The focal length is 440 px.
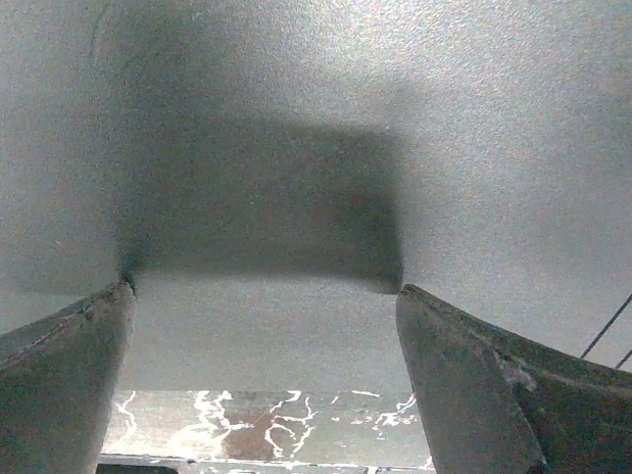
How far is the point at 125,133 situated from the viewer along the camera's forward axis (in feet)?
0.36

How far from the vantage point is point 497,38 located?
10.7 centimetres

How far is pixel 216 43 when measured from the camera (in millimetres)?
99

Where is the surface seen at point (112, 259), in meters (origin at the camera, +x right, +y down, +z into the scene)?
(-0.065, 0.007, 0.136)

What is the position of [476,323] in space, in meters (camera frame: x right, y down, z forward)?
(0.038, 0.021, 0.110)

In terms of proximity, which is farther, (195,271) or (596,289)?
(596,289)

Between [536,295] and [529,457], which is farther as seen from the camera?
[536,295]

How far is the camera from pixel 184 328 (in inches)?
6.32

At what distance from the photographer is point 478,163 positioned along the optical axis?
128 millimetres

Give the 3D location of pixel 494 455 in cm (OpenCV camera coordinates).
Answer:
(3.5, 4.3, 8.9)

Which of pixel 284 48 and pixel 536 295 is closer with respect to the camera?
pixel 284 48

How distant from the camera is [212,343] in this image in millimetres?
168

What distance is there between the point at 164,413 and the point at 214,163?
0.14 m

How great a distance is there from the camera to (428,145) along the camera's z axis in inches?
4.84

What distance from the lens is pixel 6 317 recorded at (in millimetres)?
147

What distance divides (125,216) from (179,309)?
4.3 cm

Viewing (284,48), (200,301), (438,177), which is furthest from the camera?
(200,301)

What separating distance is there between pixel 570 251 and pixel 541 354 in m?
0.08

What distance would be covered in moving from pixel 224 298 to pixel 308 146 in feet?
0.21

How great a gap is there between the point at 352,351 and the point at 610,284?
0.10 metres

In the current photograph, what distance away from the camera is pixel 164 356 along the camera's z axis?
0.557 feet

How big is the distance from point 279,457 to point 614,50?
0.732 ft

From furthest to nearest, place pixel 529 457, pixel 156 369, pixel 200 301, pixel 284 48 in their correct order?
pixel 156 369 > pixel 200 301 > pixel 284 48 > pixel 529 457
